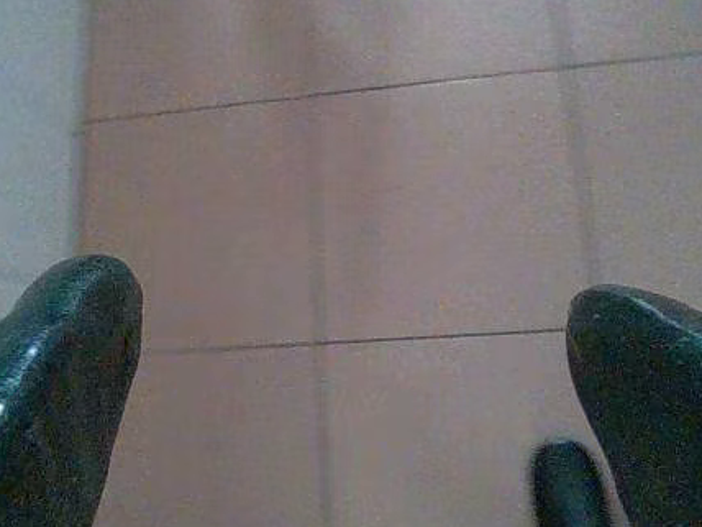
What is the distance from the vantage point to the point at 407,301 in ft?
2.45

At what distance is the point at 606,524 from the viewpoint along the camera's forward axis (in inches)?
25.56

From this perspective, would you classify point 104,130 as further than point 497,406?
Yes

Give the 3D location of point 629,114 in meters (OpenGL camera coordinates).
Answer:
(0.310, 0.167, -0.761)

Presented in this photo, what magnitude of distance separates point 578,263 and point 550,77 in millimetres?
222

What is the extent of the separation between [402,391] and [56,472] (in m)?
0.67

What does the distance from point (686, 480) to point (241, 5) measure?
88.4 centimetres

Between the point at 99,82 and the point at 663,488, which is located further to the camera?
the point at 99,82

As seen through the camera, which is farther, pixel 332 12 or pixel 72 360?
pixel 332 12

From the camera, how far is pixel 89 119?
33.16 inches

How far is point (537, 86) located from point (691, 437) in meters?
0.77

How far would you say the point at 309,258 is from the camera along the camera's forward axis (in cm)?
77.6

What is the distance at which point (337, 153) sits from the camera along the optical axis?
805mm

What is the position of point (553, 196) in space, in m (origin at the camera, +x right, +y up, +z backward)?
(0.224, 0.074, -0.753)

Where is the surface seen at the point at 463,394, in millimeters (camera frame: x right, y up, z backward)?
(118, -139, -717)

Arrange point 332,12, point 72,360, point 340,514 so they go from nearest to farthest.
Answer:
point 72,360 < point 340,514 < point 332,12

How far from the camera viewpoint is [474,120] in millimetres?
787

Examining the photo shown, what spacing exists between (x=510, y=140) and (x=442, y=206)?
11.0 cm

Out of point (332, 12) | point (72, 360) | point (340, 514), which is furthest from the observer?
point (332, 12)

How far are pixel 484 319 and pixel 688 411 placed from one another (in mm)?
667

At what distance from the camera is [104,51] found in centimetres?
87.2

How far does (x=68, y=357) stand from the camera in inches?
2.76

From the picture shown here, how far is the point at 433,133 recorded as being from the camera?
0.79 m
